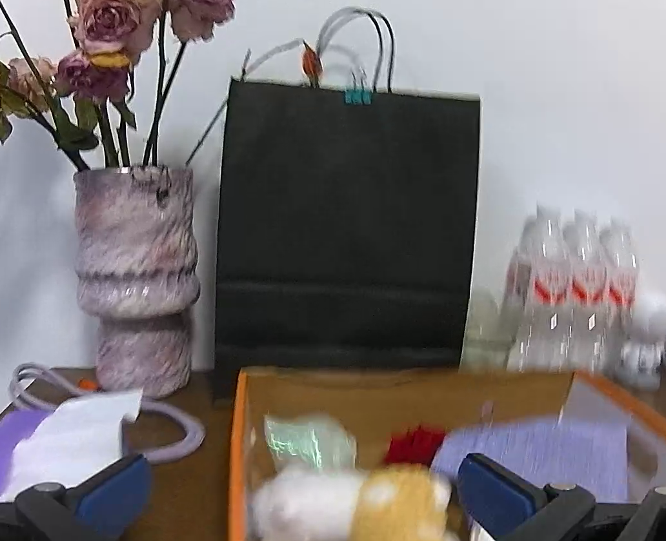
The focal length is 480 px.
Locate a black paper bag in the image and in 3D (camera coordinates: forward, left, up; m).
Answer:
[348, 228], at (0.467, -0.015, 0.041)

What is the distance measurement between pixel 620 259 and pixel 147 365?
0.61m

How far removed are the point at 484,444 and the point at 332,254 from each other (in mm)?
229

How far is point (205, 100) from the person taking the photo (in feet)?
1.72

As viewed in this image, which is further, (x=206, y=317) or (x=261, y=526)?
(x=206, y=317)

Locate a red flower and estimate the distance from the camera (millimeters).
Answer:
(407,445), 359 millimeters

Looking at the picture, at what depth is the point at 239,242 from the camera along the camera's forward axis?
0.45m

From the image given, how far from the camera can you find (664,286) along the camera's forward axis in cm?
64.5

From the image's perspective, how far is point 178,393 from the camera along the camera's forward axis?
1.611 ft

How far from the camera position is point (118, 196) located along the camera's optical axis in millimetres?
416

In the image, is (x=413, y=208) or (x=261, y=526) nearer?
(x=261, y=526)

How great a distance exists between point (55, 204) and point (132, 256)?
202mm

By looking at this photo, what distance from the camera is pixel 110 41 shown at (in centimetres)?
31.5

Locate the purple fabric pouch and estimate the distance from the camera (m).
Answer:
[546,454], 0.305 m

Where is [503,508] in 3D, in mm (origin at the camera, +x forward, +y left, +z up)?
(104, -43, -57)

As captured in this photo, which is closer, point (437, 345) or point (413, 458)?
point (413, 458)

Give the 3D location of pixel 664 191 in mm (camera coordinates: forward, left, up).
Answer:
(615, -513, 141)

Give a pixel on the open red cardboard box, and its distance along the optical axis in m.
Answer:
(237, 474), 0.237 m

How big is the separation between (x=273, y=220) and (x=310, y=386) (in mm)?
163

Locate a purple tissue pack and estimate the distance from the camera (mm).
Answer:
(43, 454), 222 mm

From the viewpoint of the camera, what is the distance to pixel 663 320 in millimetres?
570

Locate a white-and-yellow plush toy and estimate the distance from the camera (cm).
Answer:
[353, 516], 24.3 cm

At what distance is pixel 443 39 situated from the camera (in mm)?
544
